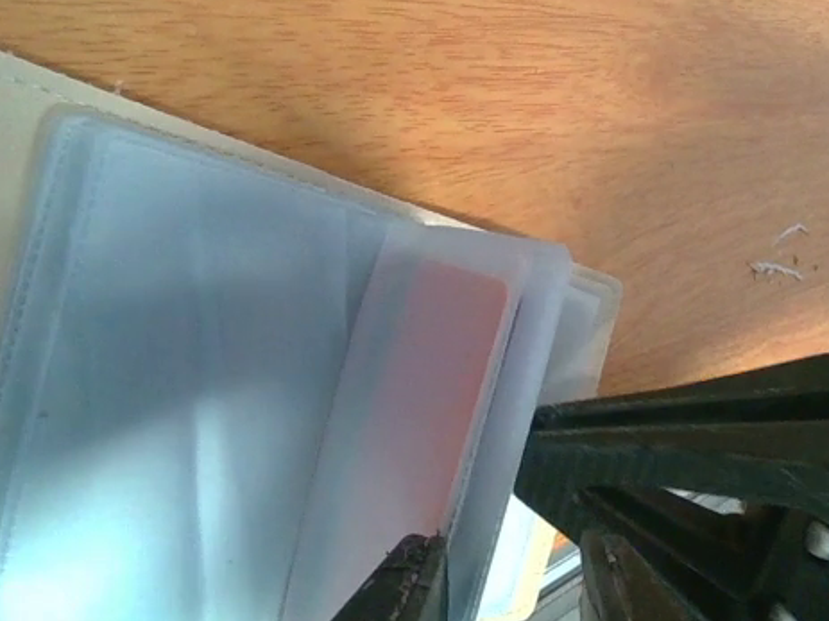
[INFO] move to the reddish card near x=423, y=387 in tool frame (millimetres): 17 to the left; 7 up; 37 forward
